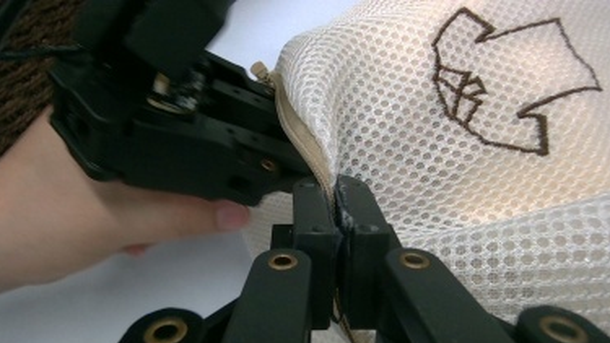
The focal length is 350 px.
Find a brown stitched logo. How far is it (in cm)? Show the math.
Position in the image: (495, 85)
Edges: (447, 21), (545, 104)
Apparent span = √((545 − 447)² + (104 − 21)²) = 128 px
Physical span ≈ 6.7 cm
Depth = focal length × physical span / apparent span = 350 × 6.7 / 128 = 18.3 cm
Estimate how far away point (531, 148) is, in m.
0.174
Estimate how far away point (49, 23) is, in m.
0.261
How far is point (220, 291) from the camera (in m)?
0.208
